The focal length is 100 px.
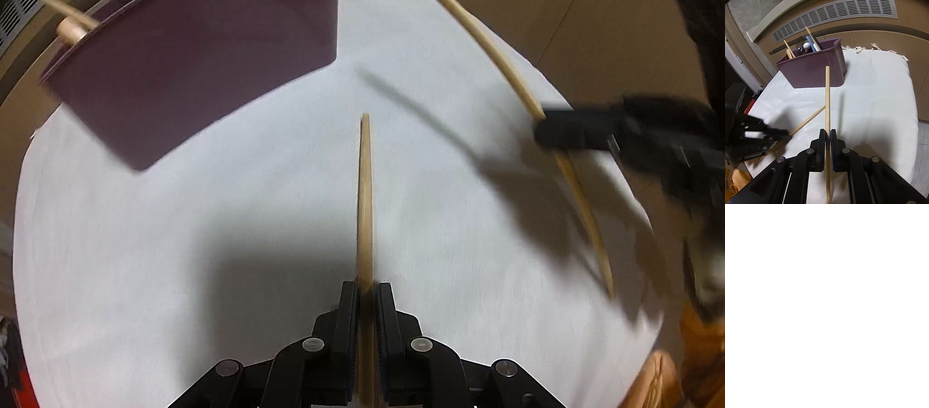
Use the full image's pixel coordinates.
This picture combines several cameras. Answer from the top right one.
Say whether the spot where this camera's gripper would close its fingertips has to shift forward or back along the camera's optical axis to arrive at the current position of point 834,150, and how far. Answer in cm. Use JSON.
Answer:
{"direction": "back", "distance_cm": 4.8}

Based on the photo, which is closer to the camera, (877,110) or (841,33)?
(877,110)

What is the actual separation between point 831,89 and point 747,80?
1988 mm

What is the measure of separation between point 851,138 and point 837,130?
0.032 m

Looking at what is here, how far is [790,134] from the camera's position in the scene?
0.203 m

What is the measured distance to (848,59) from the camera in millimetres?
312

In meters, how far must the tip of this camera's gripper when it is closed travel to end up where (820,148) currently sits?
0.048

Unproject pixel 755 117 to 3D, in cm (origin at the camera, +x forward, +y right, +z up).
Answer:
(17.4, -16.1, -3.4)

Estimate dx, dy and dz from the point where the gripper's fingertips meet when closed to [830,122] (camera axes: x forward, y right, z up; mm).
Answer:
(65, 6, 1)

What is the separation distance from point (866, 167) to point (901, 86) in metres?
0.214

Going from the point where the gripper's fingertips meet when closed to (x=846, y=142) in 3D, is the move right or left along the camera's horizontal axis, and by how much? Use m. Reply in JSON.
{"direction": "right", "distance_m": 0.033}

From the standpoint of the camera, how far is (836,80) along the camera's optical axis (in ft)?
0.760

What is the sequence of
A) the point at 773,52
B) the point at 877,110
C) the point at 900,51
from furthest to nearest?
the point at 773,52
the point at 900,51
the point at 877,110

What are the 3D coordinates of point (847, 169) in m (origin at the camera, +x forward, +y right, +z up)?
(0.062, 0.016, -0.054)

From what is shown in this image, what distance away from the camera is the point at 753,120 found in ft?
0.532

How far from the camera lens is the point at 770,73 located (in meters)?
0.628

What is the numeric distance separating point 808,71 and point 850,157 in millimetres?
214

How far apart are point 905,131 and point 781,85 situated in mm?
422

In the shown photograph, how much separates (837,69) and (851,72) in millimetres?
74

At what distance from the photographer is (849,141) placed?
0.514ft

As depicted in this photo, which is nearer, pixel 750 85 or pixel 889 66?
pixel 889 66

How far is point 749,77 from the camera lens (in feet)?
4.650

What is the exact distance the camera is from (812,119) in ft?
0.696

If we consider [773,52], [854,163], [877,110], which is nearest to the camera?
[854,163]

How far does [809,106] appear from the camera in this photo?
24.1 centimetres

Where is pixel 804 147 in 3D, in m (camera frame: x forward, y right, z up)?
(0.175, -0.046, -0.091)

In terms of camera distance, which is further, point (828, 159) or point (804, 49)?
point (804, 49)
